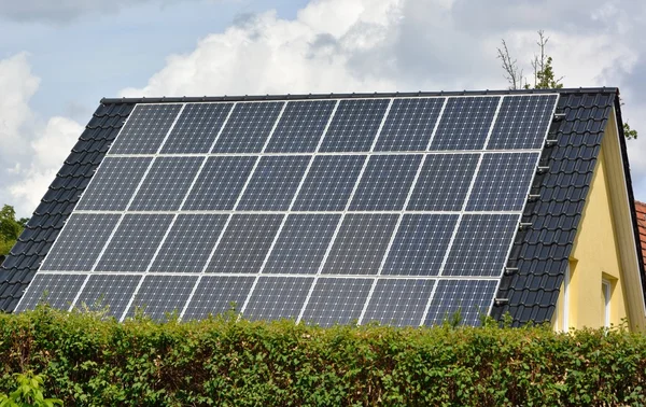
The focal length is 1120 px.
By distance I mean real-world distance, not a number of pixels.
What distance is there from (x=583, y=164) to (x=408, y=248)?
3292 mm

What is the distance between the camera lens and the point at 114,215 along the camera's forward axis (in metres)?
18.9

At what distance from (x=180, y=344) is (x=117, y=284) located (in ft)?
14.5

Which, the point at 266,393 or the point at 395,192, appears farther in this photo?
the point at 395,192

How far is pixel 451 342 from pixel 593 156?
259 inches

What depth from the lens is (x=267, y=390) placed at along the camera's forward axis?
42.5ft

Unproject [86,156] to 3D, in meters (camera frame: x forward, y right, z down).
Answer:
(20.66, -4.37, -0.87)

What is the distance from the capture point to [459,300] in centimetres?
1572

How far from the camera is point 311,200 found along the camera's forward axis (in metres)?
18.0

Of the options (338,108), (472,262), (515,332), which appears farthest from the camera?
(338,108)

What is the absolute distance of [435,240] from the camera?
16781mm

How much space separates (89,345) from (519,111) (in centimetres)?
852

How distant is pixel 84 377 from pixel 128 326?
3.10ft

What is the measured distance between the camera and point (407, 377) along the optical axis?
12438 mm

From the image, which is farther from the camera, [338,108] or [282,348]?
[338,108]

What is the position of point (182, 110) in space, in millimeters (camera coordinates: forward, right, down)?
(20891, -2630, -1743)

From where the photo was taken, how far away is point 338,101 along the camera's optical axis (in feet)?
65.6

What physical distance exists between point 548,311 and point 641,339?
12.8 ft

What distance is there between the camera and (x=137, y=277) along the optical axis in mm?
17531

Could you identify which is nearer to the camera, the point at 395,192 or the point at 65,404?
the point at 65,404

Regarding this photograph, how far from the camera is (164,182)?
1930 cm

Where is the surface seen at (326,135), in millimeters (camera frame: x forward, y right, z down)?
(19203, 65, -1176)

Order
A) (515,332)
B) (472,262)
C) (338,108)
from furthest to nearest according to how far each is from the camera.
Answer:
(338,108)
(472,262)
(515,332)
